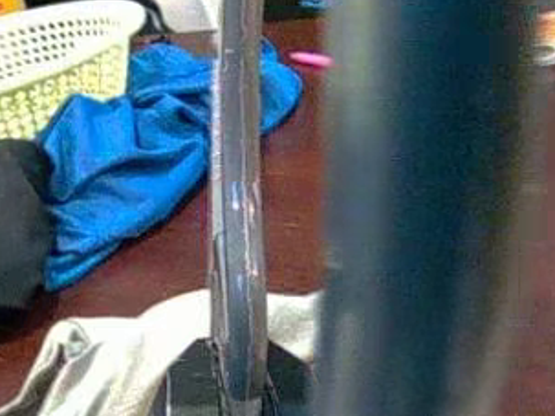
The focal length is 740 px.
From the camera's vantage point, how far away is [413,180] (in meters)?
0.07

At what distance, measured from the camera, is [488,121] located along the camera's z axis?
73mm

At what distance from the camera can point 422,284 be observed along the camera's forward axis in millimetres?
76

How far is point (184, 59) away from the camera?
0.67 m

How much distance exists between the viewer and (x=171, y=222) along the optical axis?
18.62 inches

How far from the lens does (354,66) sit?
0.247 ft

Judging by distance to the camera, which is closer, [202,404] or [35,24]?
[202,404]

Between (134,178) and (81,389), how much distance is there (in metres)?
0.21

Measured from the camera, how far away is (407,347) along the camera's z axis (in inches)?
2.99

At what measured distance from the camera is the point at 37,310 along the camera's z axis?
403 mm

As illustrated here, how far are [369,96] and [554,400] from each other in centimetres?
25.5

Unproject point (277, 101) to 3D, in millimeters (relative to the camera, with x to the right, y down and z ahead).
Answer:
(-2, -83, 589)

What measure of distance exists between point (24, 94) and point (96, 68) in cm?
7.1

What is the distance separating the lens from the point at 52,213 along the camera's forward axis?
0.46m

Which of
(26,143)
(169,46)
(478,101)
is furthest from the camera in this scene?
(169,46)

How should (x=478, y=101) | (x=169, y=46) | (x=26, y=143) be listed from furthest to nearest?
(x=169, y=46), (x=26, y=143), (x=478, y=101)

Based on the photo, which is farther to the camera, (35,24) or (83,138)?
(35,24)

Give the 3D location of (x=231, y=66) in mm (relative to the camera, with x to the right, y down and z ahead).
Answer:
(-6, -17, 88)

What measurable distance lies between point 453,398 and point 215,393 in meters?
0.03

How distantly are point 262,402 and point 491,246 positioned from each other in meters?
0.03

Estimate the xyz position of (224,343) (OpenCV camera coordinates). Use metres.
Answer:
(-0.006, 0.016, 0.087)
